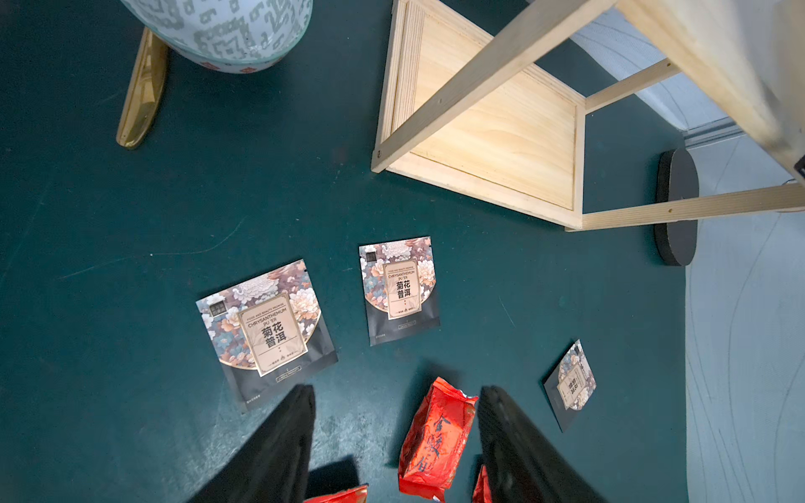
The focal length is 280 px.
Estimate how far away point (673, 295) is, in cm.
52.3
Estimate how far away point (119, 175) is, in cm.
19.1
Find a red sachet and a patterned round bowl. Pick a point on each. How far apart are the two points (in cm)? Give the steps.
Red sachet: at (434, 442), depth ≈ 25.5 cm
Patterned round bowl: at (230, 35), depth ≈ 16.3 cm
Offset across the image ≈ 31.0 cm
Depth offset = 25.5 - 16.3 = 9.2 cm
Total distance = √(offset across the image² + depth offset²) = √(31.0² + 9.2²) = 32.3 cm
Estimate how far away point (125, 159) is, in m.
0.19
